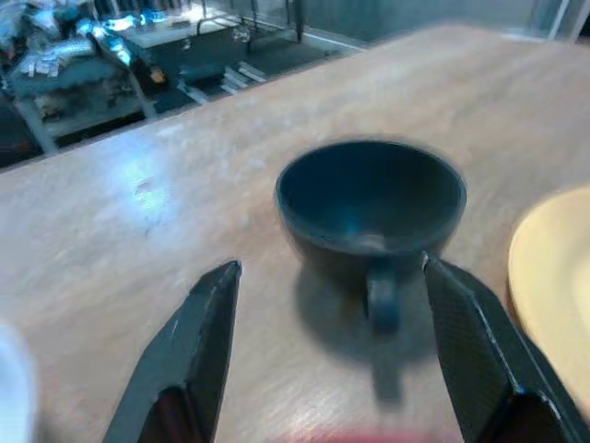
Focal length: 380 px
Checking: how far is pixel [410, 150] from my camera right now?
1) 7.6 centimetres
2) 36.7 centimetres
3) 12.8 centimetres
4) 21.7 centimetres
4) 21.7 centimetres
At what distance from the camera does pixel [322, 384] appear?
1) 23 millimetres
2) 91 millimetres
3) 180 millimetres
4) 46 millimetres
3) 180 millimetres
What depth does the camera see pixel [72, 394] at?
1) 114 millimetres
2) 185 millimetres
2) 185 millimetres
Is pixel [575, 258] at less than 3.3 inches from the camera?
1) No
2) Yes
1) No
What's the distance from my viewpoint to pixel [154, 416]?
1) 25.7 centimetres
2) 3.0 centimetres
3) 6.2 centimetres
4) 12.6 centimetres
3) 6.2 centimetres
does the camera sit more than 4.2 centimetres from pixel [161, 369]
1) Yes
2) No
1) Yes
